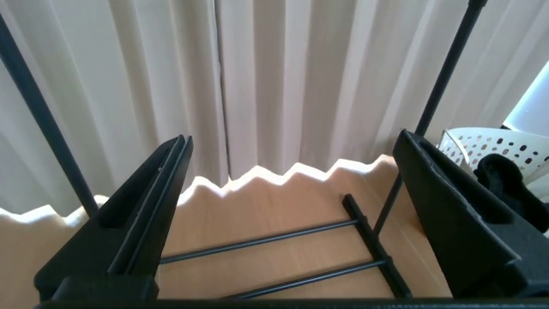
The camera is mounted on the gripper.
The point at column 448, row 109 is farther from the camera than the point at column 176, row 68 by 38.3cm.
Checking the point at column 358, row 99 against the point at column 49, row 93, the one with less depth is the point at column 49, row 93.
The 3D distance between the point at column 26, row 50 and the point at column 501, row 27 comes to 145.0cm.
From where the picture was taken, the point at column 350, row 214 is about 104.1cm away.
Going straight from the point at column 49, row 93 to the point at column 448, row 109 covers 141.6cm.
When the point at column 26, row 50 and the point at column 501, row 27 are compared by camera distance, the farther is the point at column 501, row 27.
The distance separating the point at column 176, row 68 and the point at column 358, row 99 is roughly 65.7cm.
